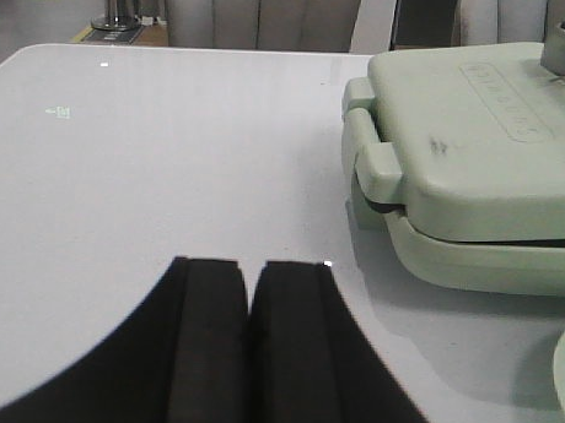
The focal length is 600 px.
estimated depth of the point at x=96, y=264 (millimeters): 419
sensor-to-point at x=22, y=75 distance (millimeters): 754
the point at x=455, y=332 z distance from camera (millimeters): 380
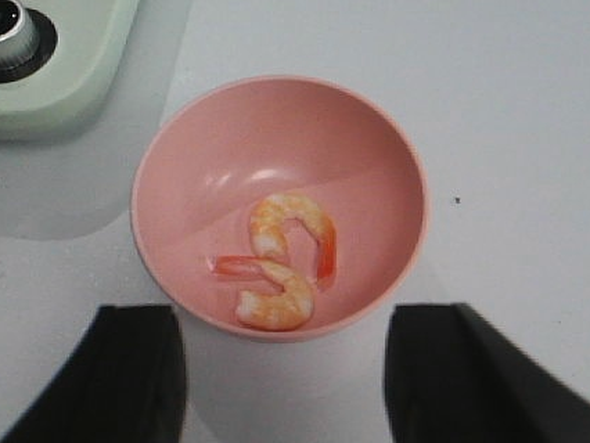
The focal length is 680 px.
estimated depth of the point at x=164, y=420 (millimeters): 100
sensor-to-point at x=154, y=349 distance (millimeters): 101
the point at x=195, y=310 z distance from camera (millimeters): 281
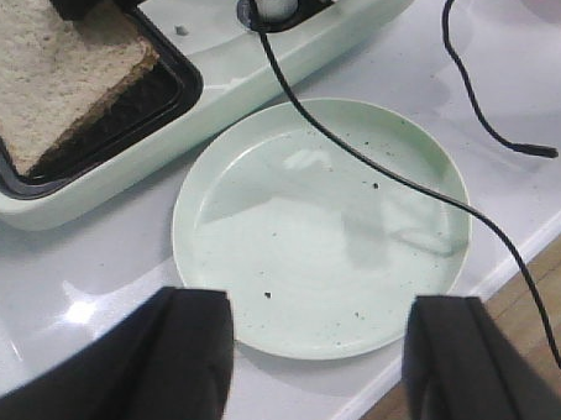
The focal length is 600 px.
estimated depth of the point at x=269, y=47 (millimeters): 392
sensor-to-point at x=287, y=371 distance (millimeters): 351
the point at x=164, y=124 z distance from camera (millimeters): 374
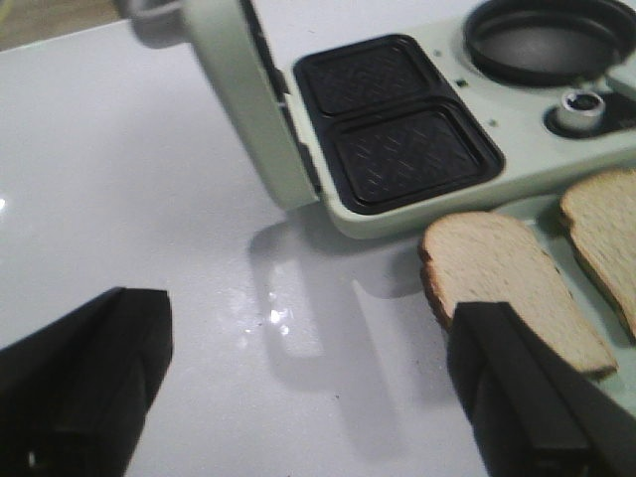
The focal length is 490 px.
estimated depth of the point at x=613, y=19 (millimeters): 488
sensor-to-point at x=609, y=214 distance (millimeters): 378
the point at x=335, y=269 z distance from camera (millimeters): 421
